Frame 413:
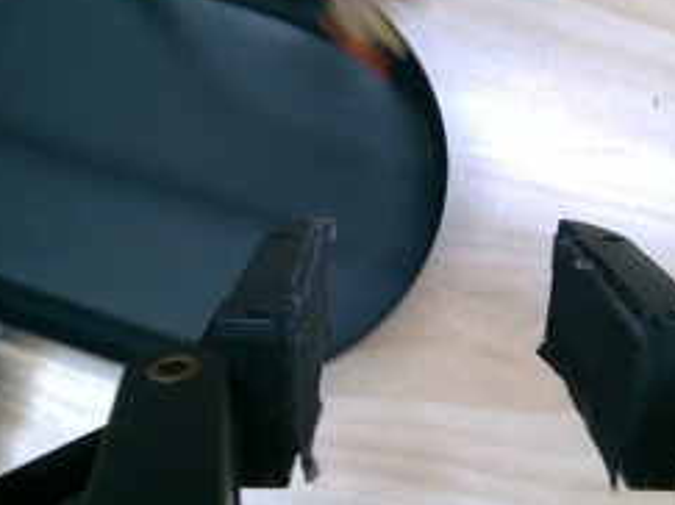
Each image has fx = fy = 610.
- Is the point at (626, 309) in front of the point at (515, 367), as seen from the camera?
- yes
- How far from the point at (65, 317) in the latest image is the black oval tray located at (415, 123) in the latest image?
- Best guess: 155 mm.
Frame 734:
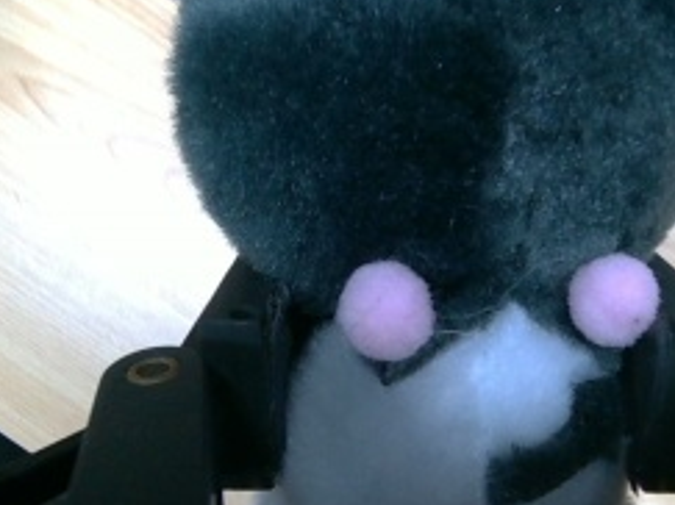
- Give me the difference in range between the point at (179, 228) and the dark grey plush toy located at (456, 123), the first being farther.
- It's 199 mm deeper.
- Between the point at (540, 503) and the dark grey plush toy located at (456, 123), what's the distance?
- Just about 48 mm.
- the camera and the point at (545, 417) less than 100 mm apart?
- yes
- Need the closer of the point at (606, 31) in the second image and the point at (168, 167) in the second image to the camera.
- The point at (606, 31) in the second image, it seems.
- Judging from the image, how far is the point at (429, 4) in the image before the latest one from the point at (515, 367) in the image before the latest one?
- Best guess: 150 mm.
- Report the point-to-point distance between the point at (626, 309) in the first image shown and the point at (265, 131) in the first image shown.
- The distance is about 187 mm.
